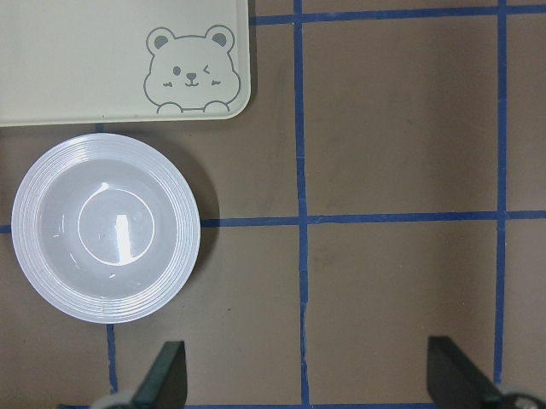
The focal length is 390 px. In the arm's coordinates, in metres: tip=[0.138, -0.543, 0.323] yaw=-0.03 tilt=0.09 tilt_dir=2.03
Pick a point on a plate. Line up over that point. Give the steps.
Plate: pixel (107, 233)
Where the gripper would land: (297, 248)
Offset right in the picture ~ -0.233 m
Offset up in the picture ~ 0.022 m
Picture right, in the arm's axes = (cos(yaw), sin(yaw)) = (cos(-0.03), sin(-0.03)) = (1.000, -0.030)
Picture up, in the arm's axes = (-sin(yaw), cos(yaw)) = (0.030, 1.000)
Move = offset right * picture right + offset up * picture up = -0.233 * (1.000, -0.030) + 0.022 * (0.030, 1.000) = (-0.232, 0.029) m
New position = tip + move = (0.138, -0.543) + (-0.232, 0.029) = (-0.094, -0.514) m
Length of the move = sqrt((-0.232)**2 + 0.029**2) = 0.234 m
Lined up before moving (within 0.02 m)? 0.234 >= 0.02, so no
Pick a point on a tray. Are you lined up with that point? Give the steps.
Tray: pixel (94, 61)
Where the gripper would land: (297, 248)
Offset right in the picture ~ -0.239 m
Offset up in the picture ~ 0.229 m
Picture right, in the arm's axes = (cos(yaw), sin(yaw)) = (cos(-0.03), sin(-0.03)) = (1.000, -0.030)
Picture up, in the arm's axes = (-sin(yaw), cos(yaw)) = (0.030, 1.000)
Move = offset right * picture right + offset up * picture up = -0.239 * (1.000, -0.030) + 0.229 * (0.030, 1.000) = (-0.232, 0.236) m
New position = tip + move = (0.138, -0.543) + (-0.232, 0.236) = (-0.094, -0.307) m
Length of the move = sqrt((-0.232)**2 + 0.236**2) = 0.331 m
Lined up (within 0.02 m)? 0.331 >= 0.02, so no
